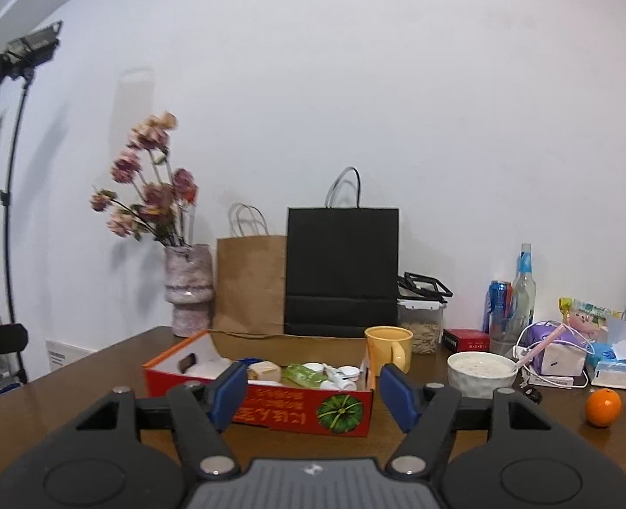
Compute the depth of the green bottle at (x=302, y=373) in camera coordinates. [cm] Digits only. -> 53.5
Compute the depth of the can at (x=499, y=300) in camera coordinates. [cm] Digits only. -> 69.4
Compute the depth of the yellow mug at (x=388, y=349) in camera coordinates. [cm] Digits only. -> 56.1
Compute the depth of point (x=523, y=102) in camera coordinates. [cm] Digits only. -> 69.9
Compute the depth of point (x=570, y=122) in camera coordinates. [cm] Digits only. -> 66.6
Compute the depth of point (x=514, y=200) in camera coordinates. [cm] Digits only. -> 72.5
